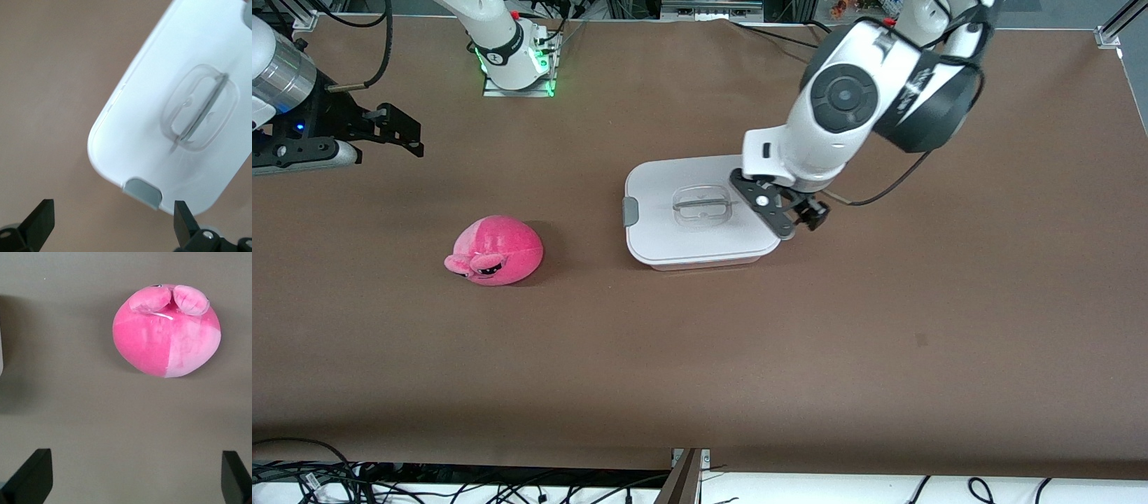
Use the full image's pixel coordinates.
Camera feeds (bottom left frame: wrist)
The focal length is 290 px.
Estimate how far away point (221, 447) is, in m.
0.625
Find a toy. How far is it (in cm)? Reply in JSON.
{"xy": [166, 330], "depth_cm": 44.1}
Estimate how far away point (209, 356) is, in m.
0.501
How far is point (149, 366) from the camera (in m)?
0.481
